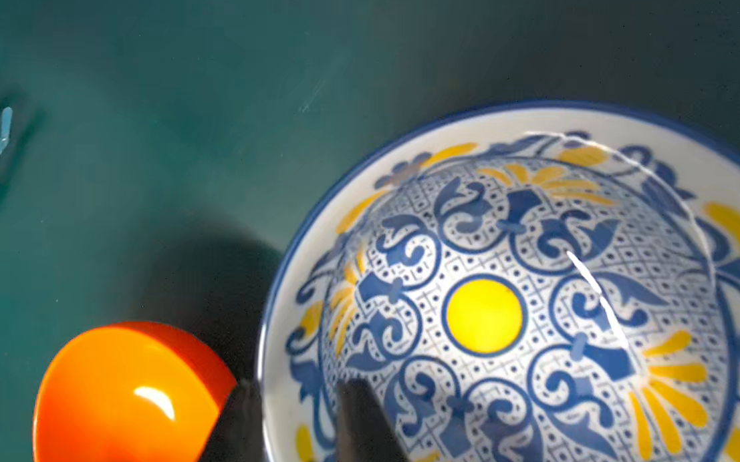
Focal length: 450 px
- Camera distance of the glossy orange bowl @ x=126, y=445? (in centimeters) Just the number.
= 23.1
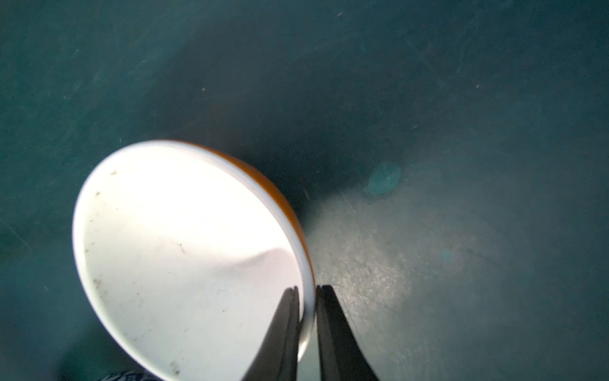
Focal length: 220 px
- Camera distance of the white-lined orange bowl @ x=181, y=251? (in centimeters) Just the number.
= 12.6
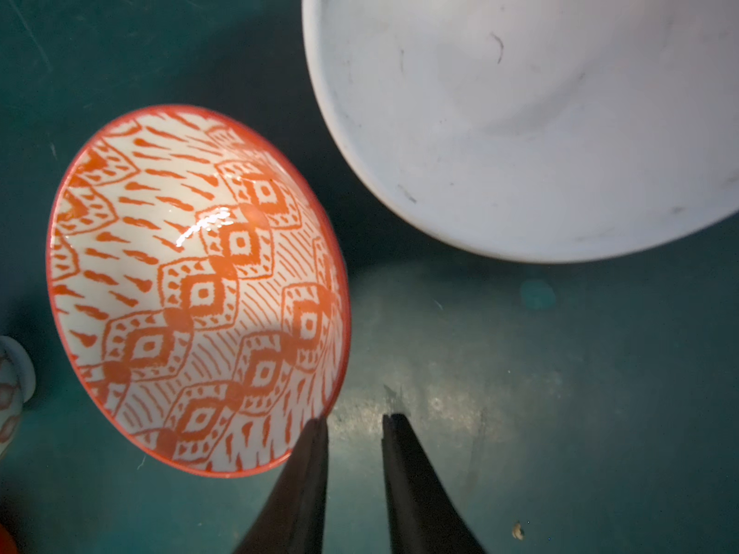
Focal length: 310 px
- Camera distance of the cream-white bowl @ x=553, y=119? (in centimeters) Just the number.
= 10.9
